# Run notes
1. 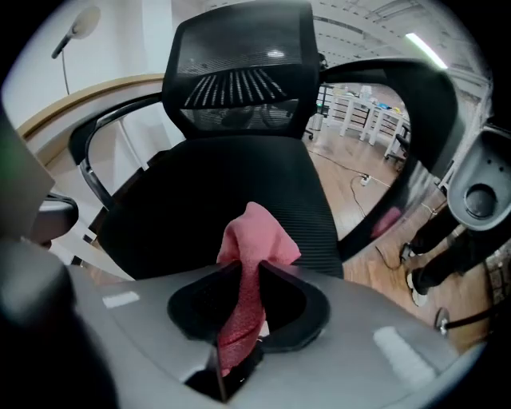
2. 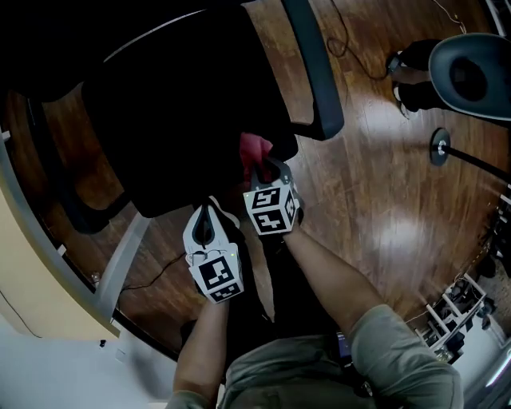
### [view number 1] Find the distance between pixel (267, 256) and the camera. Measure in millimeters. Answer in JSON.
{"result_mm": 107}

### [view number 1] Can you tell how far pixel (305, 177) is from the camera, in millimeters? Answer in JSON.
{"result_mm": 231}

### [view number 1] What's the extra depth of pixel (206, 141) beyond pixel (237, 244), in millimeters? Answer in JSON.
{"result_mm": 262}

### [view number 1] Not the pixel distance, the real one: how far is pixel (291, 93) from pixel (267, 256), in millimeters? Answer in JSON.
{"result_mm": 370}

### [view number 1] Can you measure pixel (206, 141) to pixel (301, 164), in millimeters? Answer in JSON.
{"result_mm": 327}

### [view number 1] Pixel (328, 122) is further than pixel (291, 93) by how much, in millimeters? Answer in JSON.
{"result_mm": 2062}

